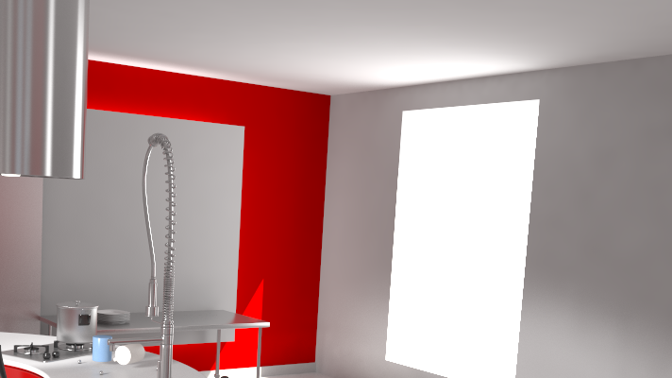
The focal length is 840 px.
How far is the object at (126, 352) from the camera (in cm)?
346.9
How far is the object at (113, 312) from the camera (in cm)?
598.6
